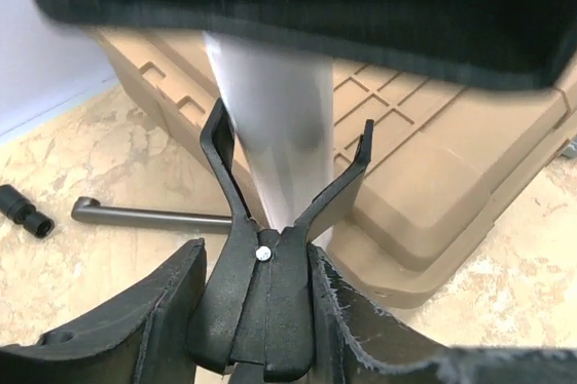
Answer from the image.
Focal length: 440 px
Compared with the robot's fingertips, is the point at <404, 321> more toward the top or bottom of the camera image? bottom
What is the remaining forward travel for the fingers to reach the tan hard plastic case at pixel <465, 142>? 10.6 cm
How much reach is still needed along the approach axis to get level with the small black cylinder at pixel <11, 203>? 21.2 cm
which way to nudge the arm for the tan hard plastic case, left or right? right
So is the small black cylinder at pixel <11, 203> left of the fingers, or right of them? left
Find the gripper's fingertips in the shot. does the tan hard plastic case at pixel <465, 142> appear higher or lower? higher
